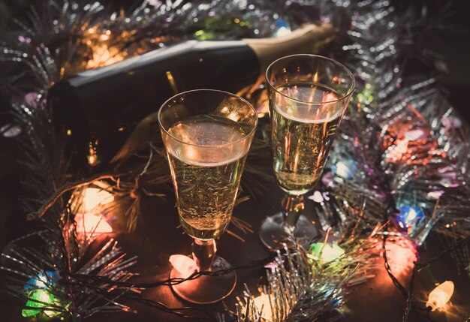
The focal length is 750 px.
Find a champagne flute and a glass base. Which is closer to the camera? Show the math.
Champagne flute: pixel (206, 176), depth: about 55.3 cm
Glass base: pixel (206, 284), depth: about 62.1 cm
Comparison: 55.3 < 62.1
Closer: champagne flute
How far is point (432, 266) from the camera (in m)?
0.648
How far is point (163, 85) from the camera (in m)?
0.687
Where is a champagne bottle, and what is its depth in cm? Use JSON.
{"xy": [151, 85], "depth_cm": 68.0}
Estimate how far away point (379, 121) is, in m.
0.763
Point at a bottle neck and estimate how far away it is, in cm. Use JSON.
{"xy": [291, 43], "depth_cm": 75.8}
